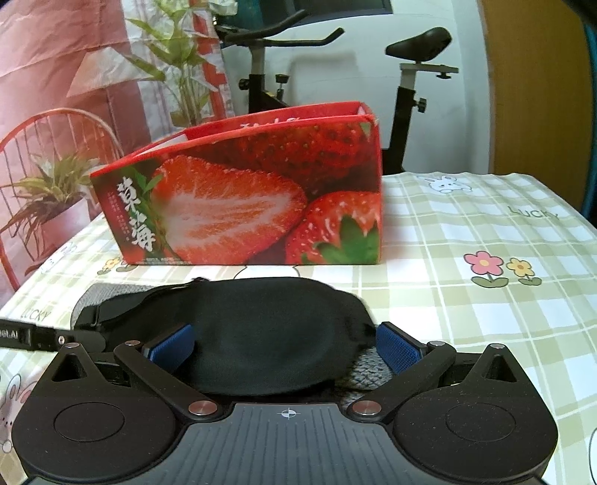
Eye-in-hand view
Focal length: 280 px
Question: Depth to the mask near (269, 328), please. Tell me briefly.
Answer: Roughly 132 millimeters.

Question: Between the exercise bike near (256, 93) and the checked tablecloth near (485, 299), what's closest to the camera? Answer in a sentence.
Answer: I'd say the checked tablecloth.

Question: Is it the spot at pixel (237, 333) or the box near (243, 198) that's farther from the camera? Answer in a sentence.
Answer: The more distant is the box near (243, 198).

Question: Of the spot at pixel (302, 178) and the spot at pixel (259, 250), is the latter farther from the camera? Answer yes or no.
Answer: yes

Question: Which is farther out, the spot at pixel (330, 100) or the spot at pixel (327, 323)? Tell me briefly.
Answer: Farther: the spot at pixel (330, 100)

